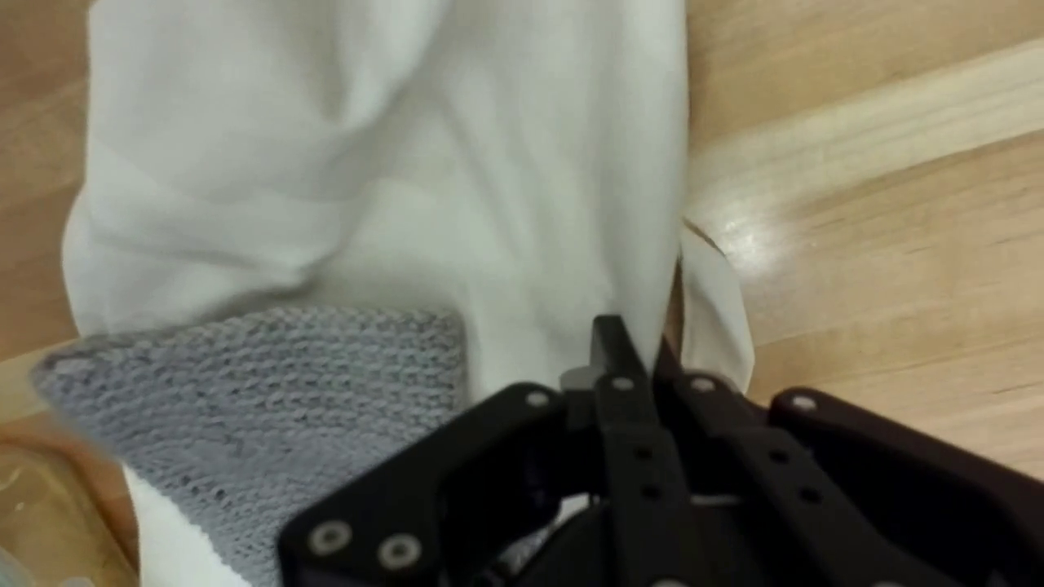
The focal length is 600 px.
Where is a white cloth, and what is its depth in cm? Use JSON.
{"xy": [400, 153], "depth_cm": 18.9}
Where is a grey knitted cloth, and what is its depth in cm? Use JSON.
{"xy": [251, 406], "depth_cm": 20.0}
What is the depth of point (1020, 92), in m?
0.173
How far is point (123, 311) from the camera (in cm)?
19.6
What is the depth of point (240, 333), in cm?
19.0
